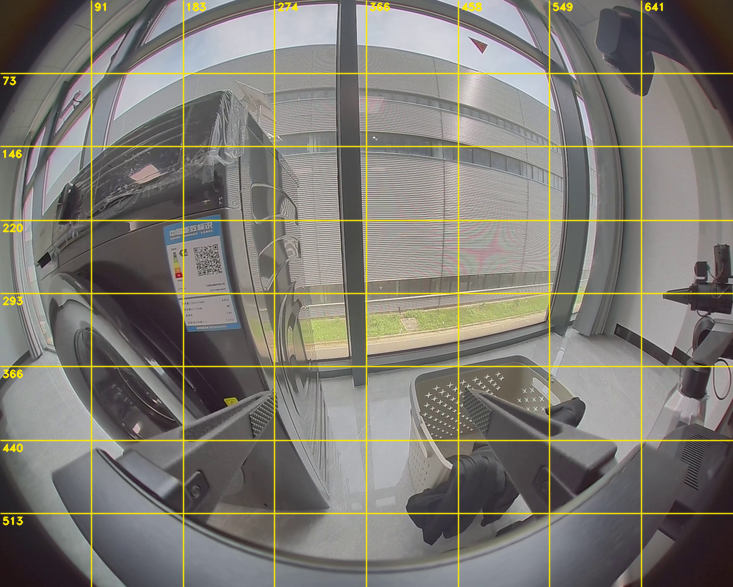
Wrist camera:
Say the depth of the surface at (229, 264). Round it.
~6 inches
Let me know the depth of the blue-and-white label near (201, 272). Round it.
~6 inches
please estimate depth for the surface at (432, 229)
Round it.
~34 inches
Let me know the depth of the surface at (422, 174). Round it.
~30 inches
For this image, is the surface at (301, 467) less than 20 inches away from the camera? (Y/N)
Y
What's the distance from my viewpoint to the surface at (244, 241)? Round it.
~7 inches
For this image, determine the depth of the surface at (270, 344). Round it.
~9 inches
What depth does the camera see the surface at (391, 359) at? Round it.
~39 inches
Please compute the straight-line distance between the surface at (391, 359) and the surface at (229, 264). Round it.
~37 inches
